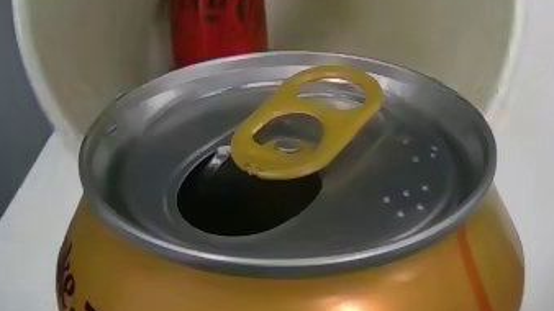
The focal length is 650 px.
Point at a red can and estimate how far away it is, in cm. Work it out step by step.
Pixel: (205, 7)
Endpoints: (169, 15), (262, 3)
Apparent size = √((262 - 169)² + (15 - 3)²) = 94 px
True size ≈ 6.2 cm
Depth = focal length · true size / apparent size = 650 · 6.2 / 94 = 42.9 cm
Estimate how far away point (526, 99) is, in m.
0.517
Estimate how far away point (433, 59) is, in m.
0.345
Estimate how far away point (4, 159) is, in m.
1.238
